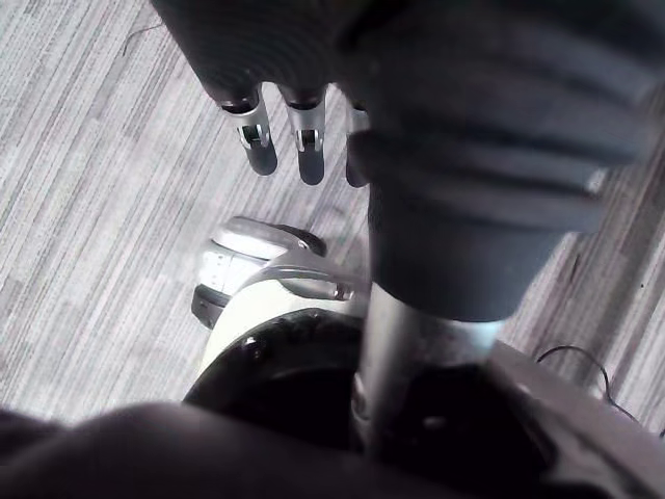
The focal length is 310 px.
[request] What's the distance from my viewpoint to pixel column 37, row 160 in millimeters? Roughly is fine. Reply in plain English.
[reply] Pixel column 37, row 160 lies at roughly 572 millimeters from the camera.
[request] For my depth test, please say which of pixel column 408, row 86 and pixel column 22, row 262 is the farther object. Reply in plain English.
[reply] Comparing how far pixel column 408, row 86 and pixel column 22, row 262 are from the camera, the farther is pixel column 22, row 262.
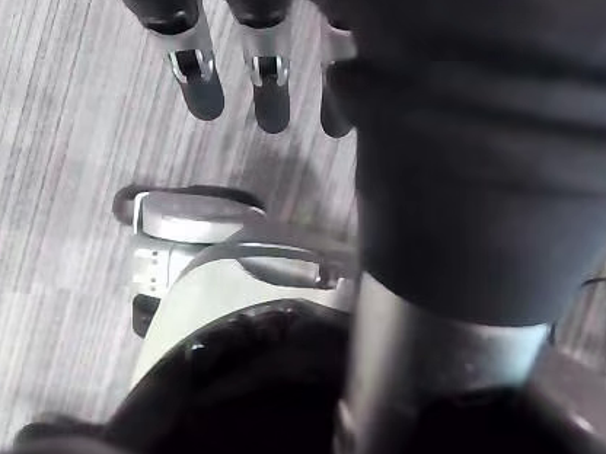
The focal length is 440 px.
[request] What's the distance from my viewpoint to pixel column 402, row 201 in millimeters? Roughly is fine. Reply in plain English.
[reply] Pixel column 402, row 201 lies at roughly 66 millimeters from the camera.
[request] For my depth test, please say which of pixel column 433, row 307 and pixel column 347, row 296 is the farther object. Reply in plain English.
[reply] Comparing how far pixel column 433, row 307 and pixel column 347, row 296 are from the camera, the farther is pixel column 347, row 296.
